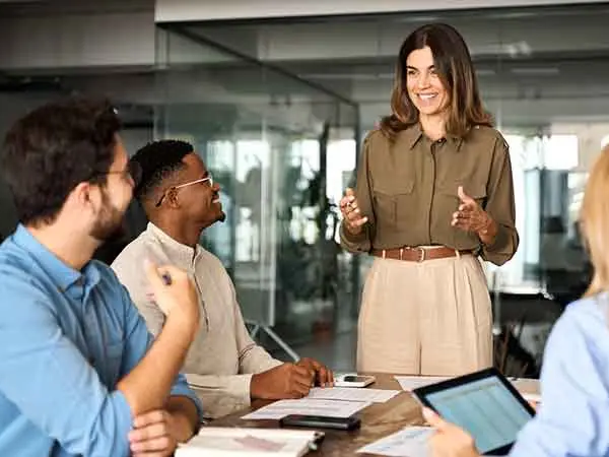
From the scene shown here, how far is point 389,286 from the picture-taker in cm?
334

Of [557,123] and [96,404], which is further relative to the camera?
[557,123]

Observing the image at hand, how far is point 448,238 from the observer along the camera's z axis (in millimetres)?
3305

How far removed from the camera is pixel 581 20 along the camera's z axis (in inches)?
254

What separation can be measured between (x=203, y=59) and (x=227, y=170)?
802 mm

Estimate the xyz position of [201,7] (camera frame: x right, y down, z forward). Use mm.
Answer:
(-645, -1382, 6750)

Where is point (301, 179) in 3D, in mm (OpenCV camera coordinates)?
(-18, -349, 7626)

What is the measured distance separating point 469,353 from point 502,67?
13.1 feet

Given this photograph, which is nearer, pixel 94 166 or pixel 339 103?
pixel 94 166

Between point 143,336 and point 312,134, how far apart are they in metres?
5.51

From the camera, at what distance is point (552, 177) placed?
687cm

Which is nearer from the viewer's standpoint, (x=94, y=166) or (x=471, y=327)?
(x=94, y=166)

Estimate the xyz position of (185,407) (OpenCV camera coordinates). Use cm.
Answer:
(-24, 36, 216)

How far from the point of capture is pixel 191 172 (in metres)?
3.04

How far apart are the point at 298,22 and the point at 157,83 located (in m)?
1.05

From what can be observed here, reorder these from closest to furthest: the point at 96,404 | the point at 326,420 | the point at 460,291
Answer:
the point at 96,404 → the point at 326,420 → the point at 460,291

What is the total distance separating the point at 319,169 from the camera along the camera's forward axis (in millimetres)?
7624

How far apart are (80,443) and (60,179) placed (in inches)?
18.5

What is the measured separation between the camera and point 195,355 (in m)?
2.89

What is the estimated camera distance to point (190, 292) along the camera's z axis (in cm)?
200

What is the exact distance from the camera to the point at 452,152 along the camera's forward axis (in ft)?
11.1

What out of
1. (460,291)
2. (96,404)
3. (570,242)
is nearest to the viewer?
(96,404)

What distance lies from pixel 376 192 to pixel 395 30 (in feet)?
12.1
